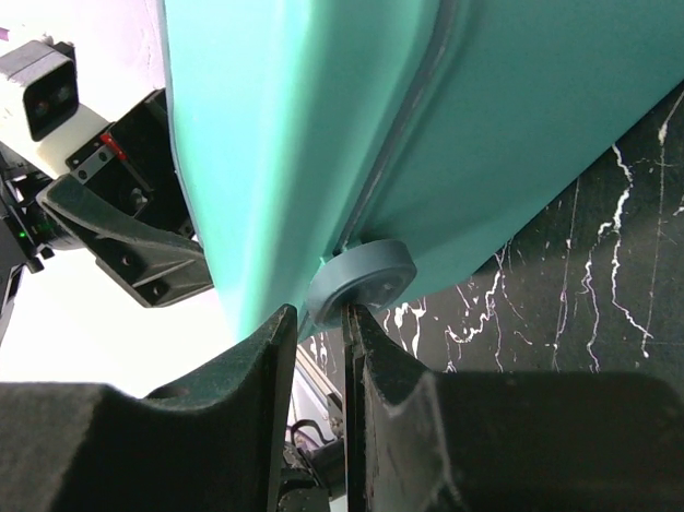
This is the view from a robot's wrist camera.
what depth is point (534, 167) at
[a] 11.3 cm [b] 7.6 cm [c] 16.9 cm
[c] 16.9 cm

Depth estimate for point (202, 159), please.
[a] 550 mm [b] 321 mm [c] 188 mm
[c] 188 mm

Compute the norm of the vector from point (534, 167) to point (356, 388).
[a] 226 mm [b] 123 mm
[b] 123 mm

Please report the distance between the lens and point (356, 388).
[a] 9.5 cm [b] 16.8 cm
[a] 9.5 cm

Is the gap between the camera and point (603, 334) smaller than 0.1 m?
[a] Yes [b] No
[b] No

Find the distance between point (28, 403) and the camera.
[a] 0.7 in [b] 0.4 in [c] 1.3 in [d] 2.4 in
[c] 1.3 in

